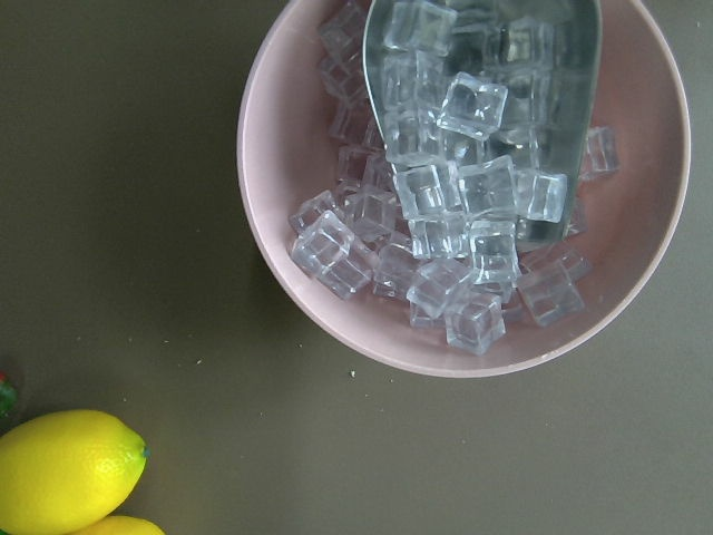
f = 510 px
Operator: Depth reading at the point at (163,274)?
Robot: Approx. 33.0 cm
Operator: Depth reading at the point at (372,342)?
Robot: Approx. 24.4 cm
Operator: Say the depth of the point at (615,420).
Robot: Approx. 33.8 cm
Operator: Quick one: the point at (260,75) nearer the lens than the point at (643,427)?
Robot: Yes
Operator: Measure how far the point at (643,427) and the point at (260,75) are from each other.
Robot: Approx. 32.0 cm
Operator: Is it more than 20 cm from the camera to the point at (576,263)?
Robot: Yes
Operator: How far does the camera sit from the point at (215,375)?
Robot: Approx. 33.4 cm
